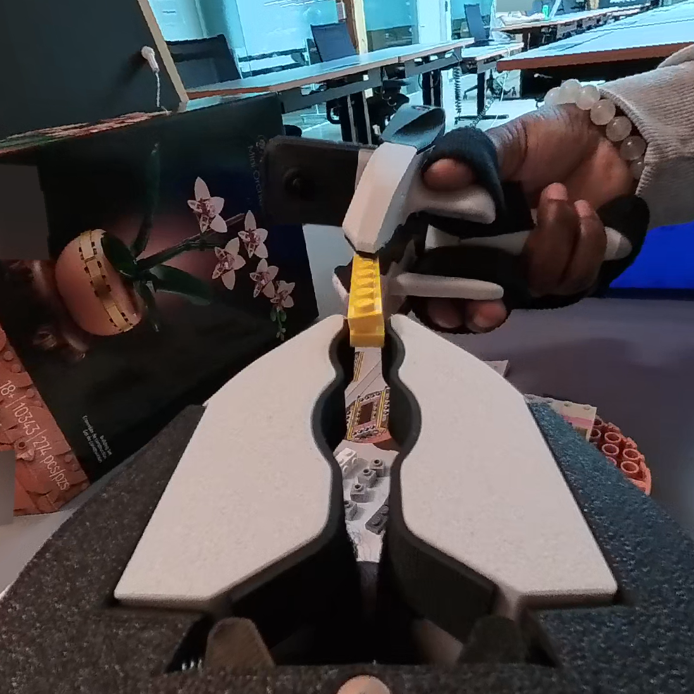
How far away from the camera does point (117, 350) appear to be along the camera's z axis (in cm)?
31.8

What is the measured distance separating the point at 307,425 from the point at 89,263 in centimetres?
25.3

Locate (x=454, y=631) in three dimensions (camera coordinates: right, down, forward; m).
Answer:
(0.016, 0.041, 0.072)

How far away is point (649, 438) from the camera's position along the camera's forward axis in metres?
0.287

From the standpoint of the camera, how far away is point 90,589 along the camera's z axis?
0.066 m

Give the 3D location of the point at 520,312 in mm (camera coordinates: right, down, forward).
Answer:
(150, -29, 435)

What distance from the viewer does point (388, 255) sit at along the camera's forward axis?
19.8 cm

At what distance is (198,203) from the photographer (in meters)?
0.344

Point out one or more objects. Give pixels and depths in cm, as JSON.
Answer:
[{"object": "yellow brick", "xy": [365, 307], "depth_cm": 11.8}, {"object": "grey table", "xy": [677, 406], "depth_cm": 30.5}]

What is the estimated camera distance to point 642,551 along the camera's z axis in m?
0.066

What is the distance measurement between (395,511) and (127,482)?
42mm

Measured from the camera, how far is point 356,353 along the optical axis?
1.349ft

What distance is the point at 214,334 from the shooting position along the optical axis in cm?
37.9
